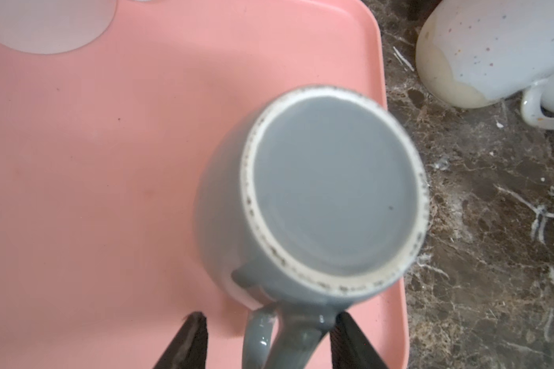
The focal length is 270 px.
With x growing to the right, is centre_x minus the pink tray at (51, 153)'s x less than zero?
A: no
B: yes
A
For a narrow frame that holds only half the photo, right or left, which half should go in so the part of the pink tray at (51, 153) is excluded?
A: right
B: left
A
